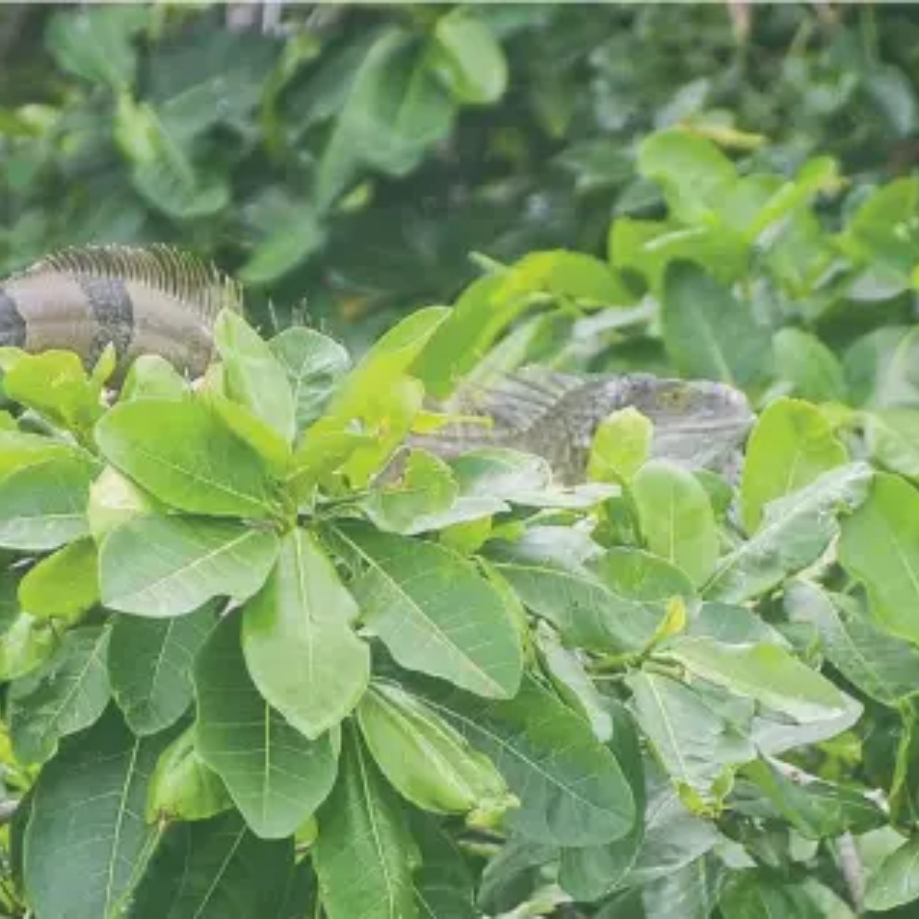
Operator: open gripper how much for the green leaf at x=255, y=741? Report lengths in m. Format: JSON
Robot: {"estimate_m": 0.08}
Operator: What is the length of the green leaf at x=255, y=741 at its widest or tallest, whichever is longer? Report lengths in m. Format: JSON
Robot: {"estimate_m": 0.13}
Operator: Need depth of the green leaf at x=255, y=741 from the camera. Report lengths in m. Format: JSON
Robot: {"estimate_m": 2.11}
